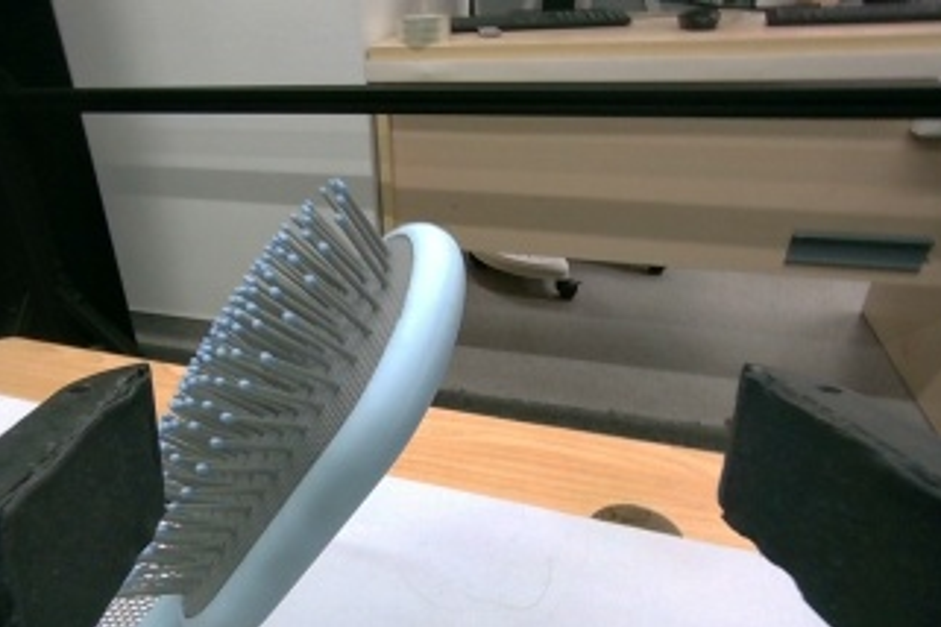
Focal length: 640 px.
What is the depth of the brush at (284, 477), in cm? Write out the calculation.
True size: about 4.1 cm
Opposite edges: (171, 413), (349, 514)
Size in pixels = sqrt((349 - 171)^2 + (514 - 413)^2) = 205 px
Distance from the camera = focal length * true size / size in pixels = 640 * 4.1 / 205 = 12.8 cm
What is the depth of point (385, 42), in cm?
124.1
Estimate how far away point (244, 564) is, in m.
0.132
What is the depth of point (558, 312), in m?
1.778
